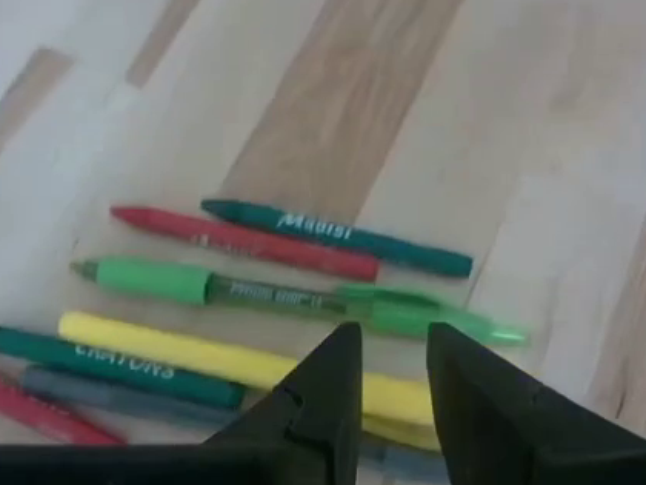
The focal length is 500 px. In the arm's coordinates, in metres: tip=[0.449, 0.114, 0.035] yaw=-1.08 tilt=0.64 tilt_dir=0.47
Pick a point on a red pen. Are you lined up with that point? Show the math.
Red pen: at (220, 236)
Going straight down, the gripper lands at: (379, 359)
Error right in the image ≈ -0.050 m
Error up in the image ≈ 0.037 m
Image right, in the arm's axes = (cos(yaw), sin(yaw)) = (cos(-1.08), sin(-1.08)) = (0.471, -0.882)
Image up, in the arm's axes = (-sin(yaw), cos(yaw)) = (0.882, 0.471)
Move = error right × image right + error up × image up = -0.050 × (0.471, -0.882) + 0.037 × (0.882, 0.471) = (0.009, 0.062) m
New position = tip + move = (0.449, 0.114) + (0.009, 0.062) = (0.458, 0.176) m
Distance to move = √(0.009² + 0.062²) = 0.063 m
Lined up (within 0.02 m)? 0.063 ≥ 0.02, so no
